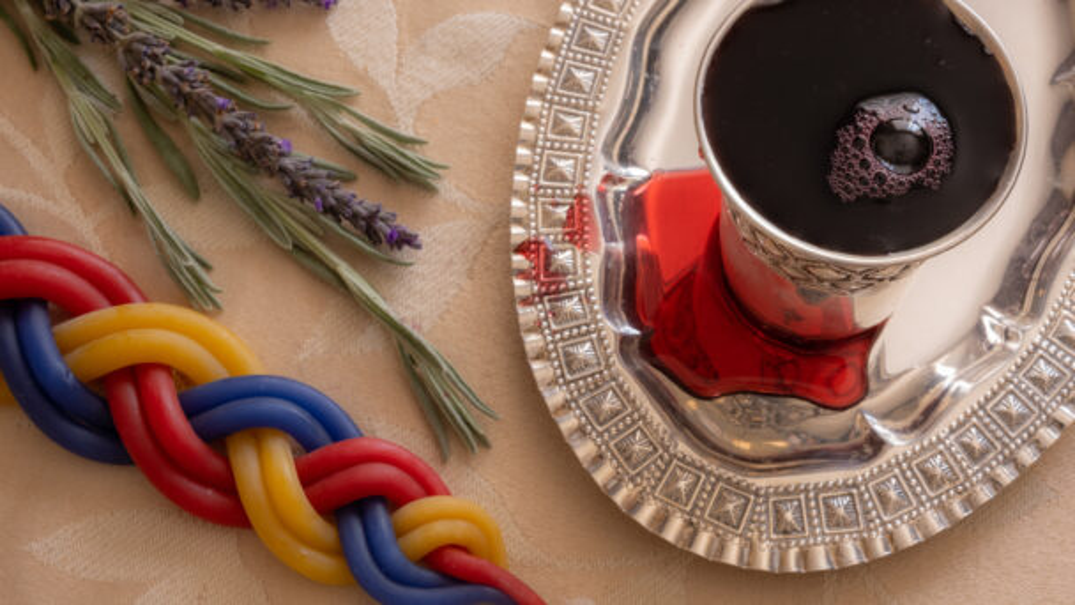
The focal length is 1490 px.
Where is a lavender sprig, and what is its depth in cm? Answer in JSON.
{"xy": [253, 138], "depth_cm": 32.9}
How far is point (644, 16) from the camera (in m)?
0.336
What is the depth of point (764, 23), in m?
0.283
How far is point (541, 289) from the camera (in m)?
0.326
